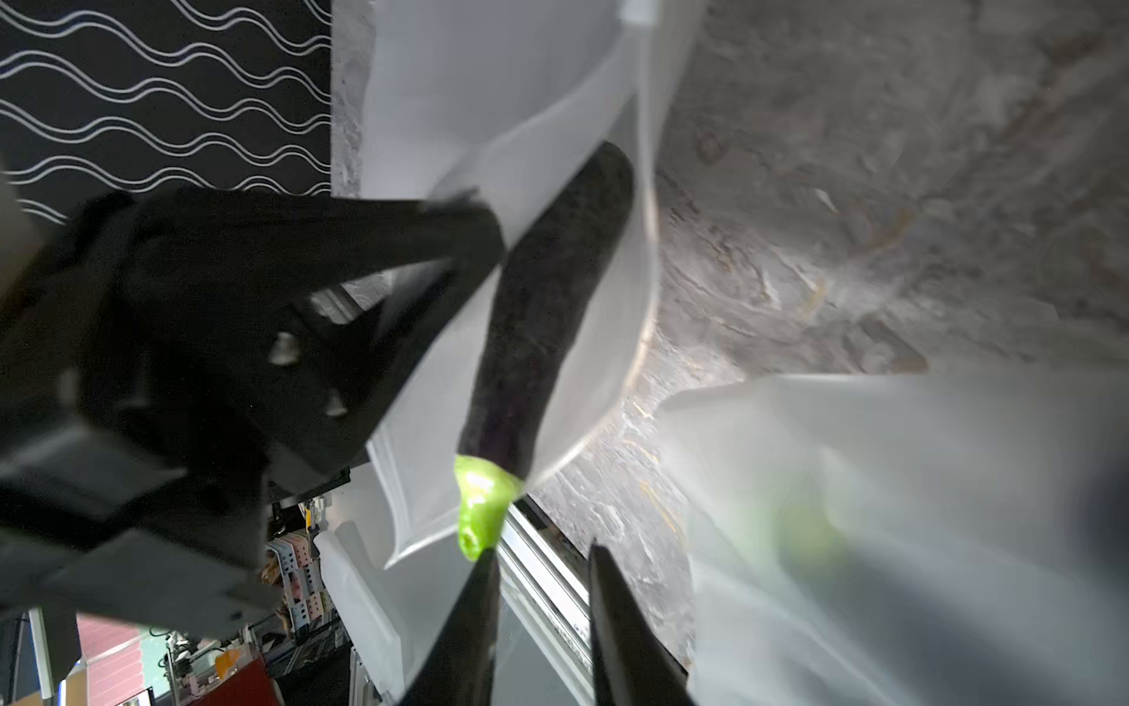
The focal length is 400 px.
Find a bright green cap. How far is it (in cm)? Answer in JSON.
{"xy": [488, 486], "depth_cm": 11.5}
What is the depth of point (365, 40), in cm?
37.4
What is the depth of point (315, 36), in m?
0.47
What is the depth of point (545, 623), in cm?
30.4
